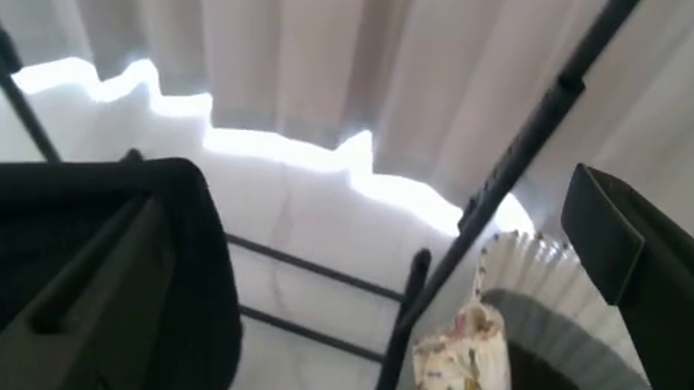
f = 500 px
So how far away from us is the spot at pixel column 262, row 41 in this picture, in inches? Estimated at 47.4 inches.
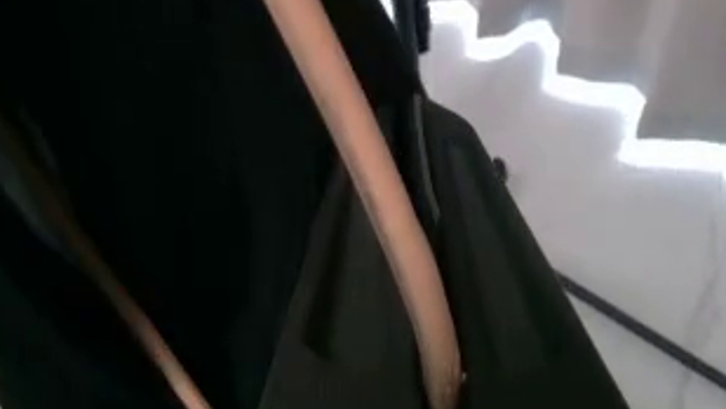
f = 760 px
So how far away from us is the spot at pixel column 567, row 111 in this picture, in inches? Estimated at 53.6 inches.
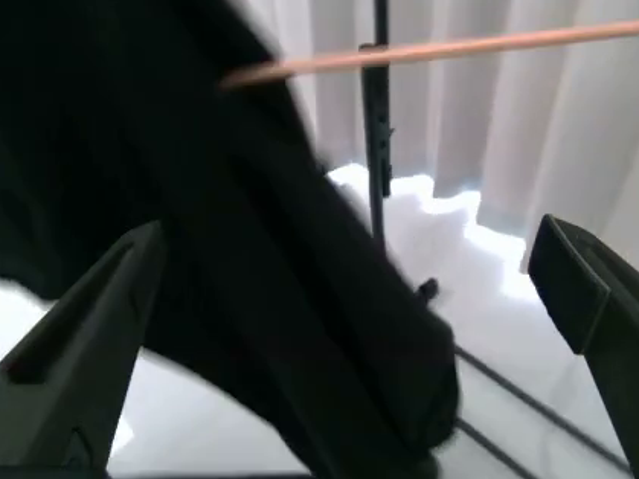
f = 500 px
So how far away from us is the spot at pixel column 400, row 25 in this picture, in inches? Estimated at 51.1 inches.
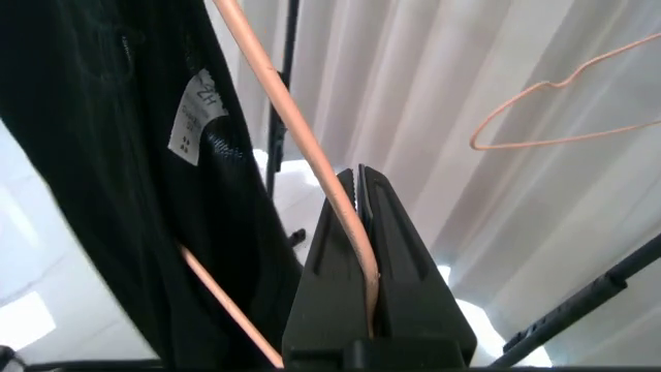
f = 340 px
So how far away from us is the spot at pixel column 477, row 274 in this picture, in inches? Estimated at 49.1 inches.
